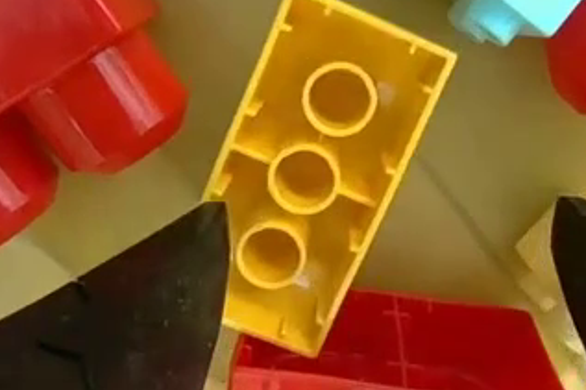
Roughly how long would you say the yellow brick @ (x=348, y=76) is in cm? 6.1 cm
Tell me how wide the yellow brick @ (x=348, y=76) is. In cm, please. 3.0 cm
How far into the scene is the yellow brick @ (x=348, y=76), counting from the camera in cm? 10.7 cm
